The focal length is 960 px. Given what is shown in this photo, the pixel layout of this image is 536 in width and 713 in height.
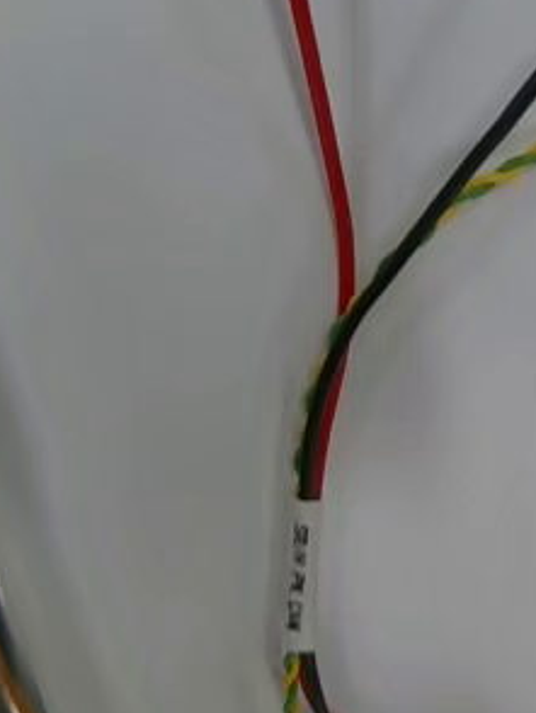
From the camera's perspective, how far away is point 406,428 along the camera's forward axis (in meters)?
0.12

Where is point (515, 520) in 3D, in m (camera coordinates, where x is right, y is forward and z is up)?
(0.034, 0.129, -0.023)

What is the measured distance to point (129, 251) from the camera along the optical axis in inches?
4.60

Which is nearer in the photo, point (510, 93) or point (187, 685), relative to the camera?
point (510, 93)

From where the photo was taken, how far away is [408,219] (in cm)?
11.4

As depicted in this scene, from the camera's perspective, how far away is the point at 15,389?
12.5 centimetres

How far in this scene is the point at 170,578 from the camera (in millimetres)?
135

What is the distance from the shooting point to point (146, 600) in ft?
0.45

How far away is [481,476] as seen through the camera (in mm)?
127

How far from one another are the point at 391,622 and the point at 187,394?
1.78 inches

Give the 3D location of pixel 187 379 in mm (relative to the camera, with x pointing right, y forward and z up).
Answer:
(-10, 123, -3)

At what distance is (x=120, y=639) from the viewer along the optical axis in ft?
0.46

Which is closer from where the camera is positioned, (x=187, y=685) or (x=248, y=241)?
(x=248, y=241)

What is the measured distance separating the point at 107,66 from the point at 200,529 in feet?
0.20

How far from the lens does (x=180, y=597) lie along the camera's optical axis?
0.446 feet

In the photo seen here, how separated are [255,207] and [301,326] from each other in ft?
0.05

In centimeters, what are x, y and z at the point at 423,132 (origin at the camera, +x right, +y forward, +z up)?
(1.8, 11.0, 2.6)

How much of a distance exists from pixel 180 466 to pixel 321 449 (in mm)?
19

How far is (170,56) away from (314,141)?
0.02 metres

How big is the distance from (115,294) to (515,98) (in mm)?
53
